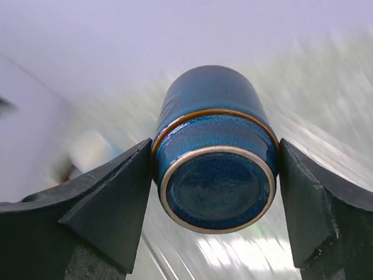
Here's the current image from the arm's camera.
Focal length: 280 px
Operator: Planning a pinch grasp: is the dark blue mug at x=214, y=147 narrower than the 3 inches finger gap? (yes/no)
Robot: Yes.
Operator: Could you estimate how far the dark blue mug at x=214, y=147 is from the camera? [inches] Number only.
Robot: 4.5
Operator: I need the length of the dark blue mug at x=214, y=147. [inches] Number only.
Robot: 3.7
